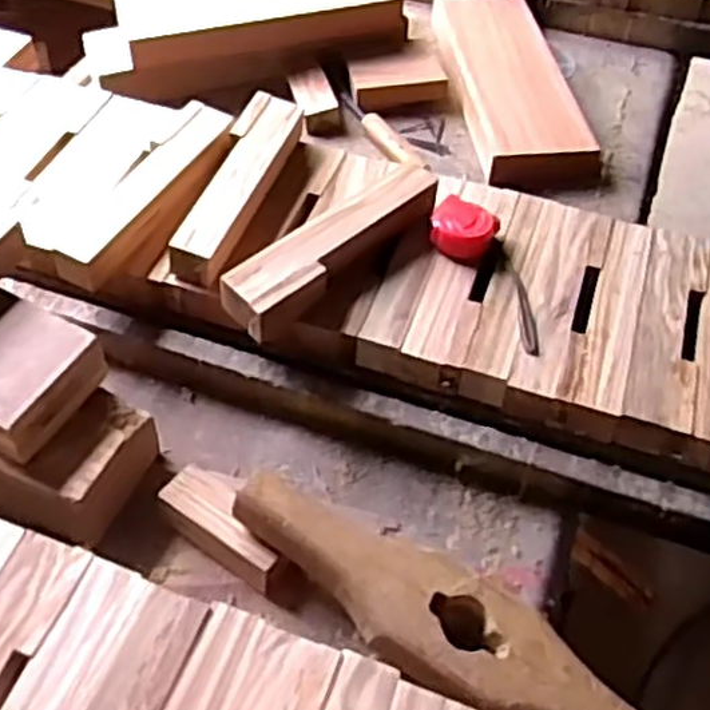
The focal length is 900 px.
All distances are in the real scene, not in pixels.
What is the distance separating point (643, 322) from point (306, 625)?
405 mm

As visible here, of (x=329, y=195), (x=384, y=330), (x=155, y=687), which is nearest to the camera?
(x=155, y=687)

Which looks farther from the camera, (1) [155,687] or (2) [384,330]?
(2) [384,330]

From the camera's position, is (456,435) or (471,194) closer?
(456,435)

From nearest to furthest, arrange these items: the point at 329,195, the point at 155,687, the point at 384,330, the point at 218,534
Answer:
1. the point at 155,687
2. the point at 218,534
3. the point at 384,330
4. the point at 329,195

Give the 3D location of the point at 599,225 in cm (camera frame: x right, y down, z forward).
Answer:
(25.2, -13.6, 92.3)

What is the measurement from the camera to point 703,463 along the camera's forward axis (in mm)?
778

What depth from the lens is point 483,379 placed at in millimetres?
813

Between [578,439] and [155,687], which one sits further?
[578,439]

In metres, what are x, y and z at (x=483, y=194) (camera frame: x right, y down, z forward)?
(0.138, -0.174, 0.955)

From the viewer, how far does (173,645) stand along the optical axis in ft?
2.141

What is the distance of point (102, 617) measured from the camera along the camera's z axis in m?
0.663

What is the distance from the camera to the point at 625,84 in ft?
4.020

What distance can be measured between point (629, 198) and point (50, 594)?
78.6 centimetres

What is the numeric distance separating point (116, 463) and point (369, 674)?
0.292 meters

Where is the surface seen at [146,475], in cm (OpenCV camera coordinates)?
(-18.9, 10.6, 82.3)

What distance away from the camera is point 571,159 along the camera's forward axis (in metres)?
1.081

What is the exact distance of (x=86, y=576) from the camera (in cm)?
68.1

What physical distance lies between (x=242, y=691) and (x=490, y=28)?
0.927m

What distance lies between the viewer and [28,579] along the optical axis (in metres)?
0.680

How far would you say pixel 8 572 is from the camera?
682mm

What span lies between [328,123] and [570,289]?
0.428 metres

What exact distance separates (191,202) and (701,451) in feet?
1.692
